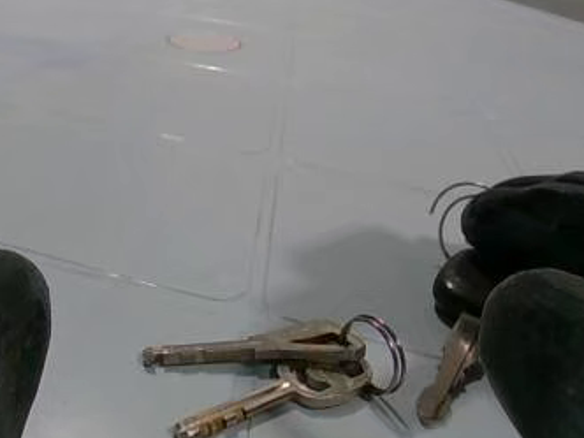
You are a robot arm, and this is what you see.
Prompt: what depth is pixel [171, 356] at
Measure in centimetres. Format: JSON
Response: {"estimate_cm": 17.7}

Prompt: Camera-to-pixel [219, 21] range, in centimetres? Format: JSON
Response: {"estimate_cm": 48.9}

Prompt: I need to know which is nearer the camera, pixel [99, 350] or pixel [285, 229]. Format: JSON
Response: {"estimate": "pixel [99, 350]"}

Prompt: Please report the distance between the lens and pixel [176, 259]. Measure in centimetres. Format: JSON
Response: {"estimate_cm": 21.6}

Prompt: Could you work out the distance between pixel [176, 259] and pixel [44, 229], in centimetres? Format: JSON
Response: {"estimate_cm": 4.4}

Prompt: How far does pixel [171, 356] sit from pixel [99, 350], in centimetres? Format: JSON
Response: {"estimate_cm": 1.9}

